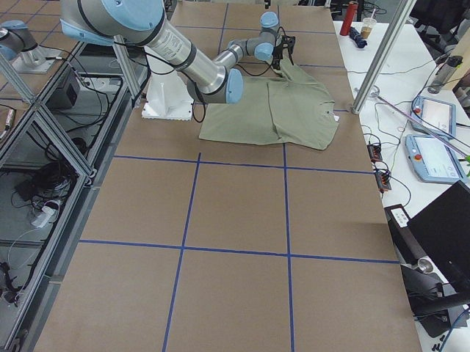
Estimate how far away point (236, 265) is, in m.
0.98
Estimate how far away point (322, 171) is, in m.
1.22
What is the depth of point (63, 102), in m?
2.44
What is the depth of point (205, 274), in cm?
96.5
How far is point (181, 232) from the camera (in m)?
1.05
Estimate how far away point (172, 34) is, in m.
0.69
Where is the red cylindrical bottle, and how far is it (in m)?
(349, 16), 1.958 m
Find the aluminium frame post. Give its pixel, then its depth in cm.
(402, 12), 102.3 cm
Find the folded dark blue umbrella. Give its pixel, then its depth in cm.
(355, 34), 203.1 cm
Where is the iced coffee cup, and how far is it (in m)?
(366, 26), 2.036 m
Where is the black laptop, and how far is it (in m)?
(437, 237), 0.896 m
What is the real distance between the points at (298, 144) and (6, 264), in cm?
191.5
